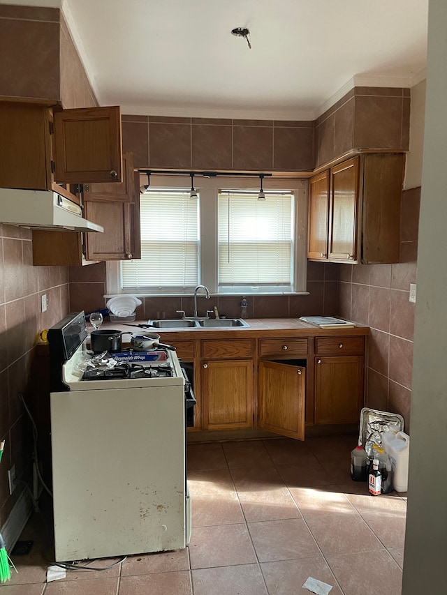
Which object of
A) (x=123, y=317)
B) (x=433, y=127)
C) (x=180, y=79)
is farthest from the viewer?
(x=123, y=317)

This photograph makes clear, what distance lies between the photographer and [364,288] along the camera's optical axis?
139 inches

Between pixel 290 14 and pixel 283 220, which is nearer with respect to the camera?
pixel 290 14

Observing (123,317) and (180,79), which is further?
(123,317)

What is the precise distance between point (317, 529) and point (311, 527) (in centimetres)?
3

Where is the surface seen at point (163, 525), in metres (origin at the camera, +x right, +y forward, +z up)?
(-0.30, 2.13, -1.13)

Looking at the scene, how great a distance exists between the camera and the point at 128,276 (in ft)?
12.6

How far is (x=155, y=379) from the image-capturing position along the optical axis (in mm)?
2084

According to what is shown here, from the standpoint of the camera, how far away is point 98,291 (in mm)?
3736

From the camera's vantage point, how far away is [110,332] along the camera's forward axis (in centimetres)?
262

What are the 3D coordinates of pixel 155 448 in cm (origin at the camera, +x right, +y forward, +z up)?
(-33, 210, -74)

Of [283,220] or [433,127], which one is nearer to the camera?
[433,127]

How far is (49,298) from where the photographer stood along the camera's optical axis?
3.01 m

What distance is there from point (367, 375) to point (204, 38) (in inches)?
105

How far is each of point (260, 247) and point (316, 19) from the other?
2.05 metres

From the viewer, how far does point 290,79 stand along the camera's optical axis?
9.67 ft

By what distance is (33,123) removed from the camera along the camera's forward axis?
1.94 metres

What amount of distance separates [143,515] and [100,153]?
176 centimetres

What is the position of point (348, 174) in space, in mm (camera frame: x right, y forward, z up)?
(927, 3186, 909)

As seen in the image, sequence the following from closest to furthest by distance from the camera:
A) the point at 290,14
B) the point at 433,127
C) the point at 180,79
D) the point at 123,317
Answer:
the point at 433,127, the point at 290,14, the point at 180,79, the point at 123,317

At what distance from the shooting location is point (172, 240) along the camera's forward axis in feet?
12.6

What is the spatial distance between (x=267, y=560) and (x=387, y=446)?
1.15 metres

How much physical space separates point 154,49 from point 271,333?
6.83 ft
